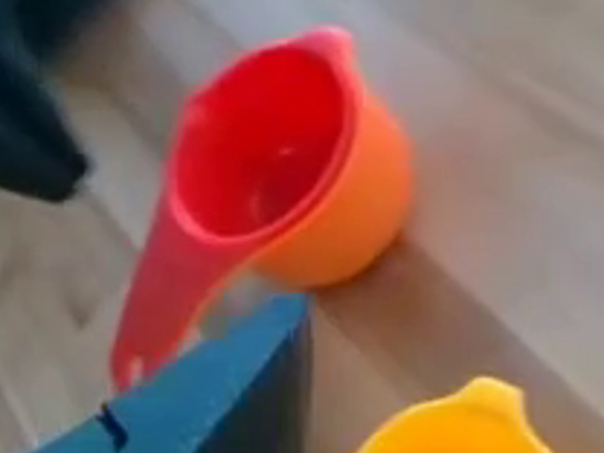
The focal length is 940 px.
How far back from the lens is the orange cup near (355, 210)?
Roughly 32.9 cm.
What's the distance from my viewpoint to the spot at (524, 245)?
Roughly 32.8 cm.
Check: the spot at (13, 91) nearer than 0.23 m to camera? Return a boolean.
False
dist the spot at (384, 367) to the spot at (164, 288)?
Roughly 8.3 cm.
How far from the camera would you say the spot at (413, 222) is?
Roughly 36.0 cm.
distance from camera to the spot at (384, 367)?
Roughly 34.1 cm.
